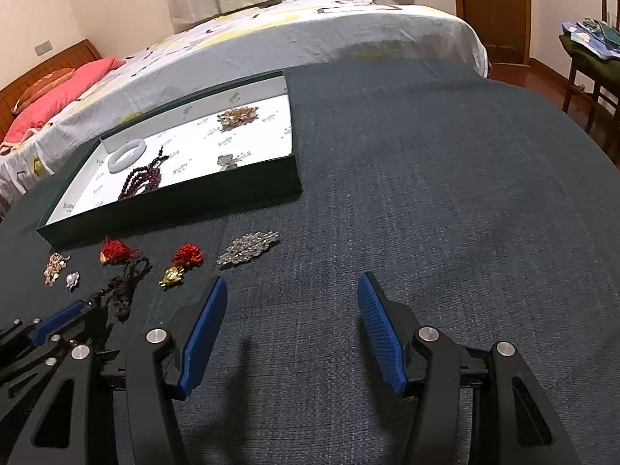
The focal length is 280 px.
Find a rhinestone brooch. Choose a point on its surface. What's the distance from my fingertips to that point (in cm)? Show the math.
Where the fingertips would meet: pixel (295, 288), depth ≈ 12.9 cm
Rhinestone brooch: pixel (249, 246), depth ≈ 18.4 cm
Forward = object depth - fingertip depth = 18.4 - 12.9 = 5.5 cm
Right of the fingertips ≈ -3.0 cm
Down from the fingertips ≈ -1.3 cm
Distance = √(forward² + right² + down²) = √(5.5² + (-3.0)² + (-1.3)²) = 6.4 cm
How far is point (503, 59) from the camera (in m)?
1.557
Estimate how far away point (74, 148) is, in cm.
64.4
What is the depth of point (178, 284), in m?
0.182
